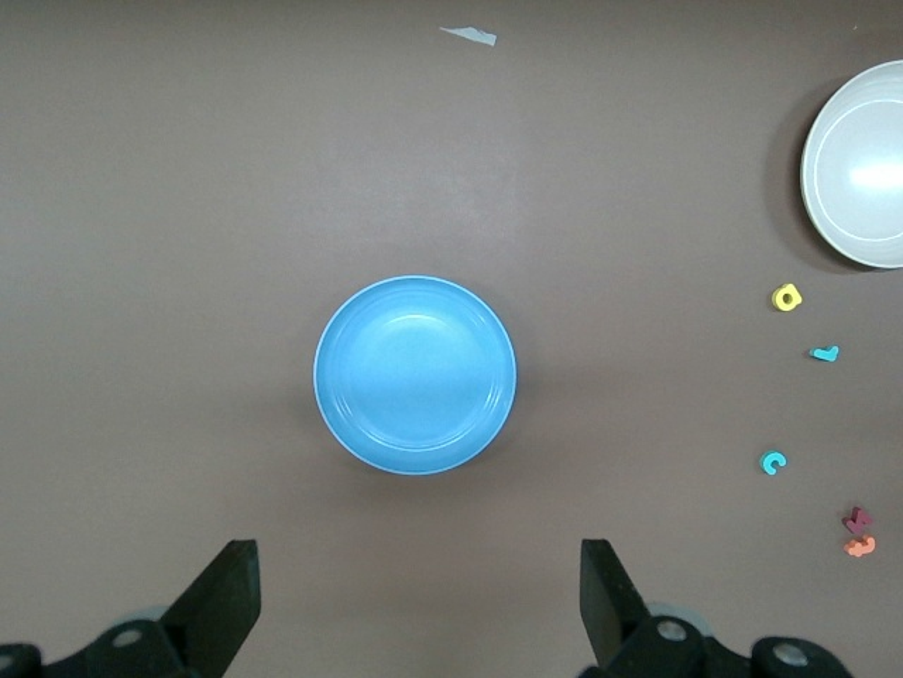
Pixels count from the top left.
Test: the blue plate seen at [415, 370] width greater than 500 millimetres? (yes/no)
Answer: no
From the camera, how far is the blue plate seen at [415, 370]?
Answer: roughly 55 centimetres
